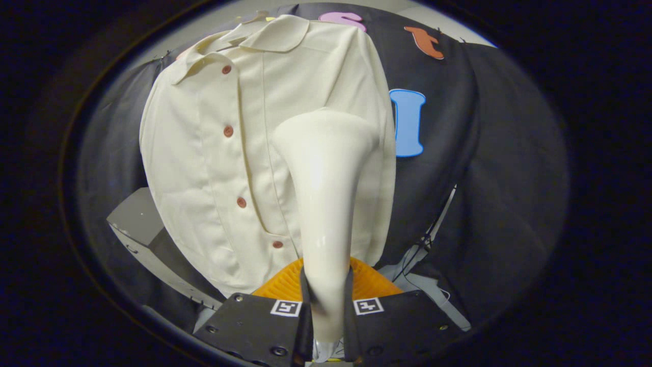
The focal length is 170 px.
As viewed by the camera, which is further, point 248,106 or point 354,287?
point 248,106

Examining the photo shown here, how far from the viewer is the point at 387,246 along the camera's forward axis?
860 millimetres

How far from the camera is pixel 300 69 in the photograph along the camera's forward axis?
138mm

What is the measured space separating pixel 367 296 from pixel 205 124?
0.26 m

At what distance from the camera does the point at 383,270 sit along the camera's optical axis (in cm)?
116.4

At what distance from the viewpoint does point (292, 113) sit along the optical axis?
0.16 metres

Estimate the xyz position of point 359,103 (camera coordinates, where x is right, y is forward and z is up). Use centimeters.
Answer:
(3.4, 16.8, 11.5)

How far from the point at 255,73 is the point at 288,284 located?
23.9cm

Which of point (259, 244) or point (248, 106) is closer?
point (248, 106)

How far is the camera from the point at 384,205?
0.878 ft

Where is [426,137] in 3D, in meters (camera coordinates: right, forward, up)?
(0.382, 0.555, 0.241)

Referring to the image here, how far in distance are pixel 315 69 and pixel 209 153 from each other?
17.2 cm

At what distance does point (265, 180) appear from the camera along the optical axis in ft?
0.62

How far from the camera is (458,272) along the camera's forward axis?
737 mm

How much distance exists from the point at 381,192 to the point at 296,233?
0.15 metres

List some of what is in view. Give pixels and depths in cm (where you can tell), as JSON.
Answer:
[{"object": "white garment steamer", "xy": [327, 204], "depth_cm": 10.1}, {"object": "cream short-sleeved shirt", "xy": [213, 152], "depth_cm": 16.8}, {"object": "grey box", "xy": [134, 218]}]

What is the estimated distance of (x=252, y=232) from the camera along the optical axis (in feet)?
0.71

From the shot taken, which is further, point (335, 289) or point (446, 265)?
point (446, 265)
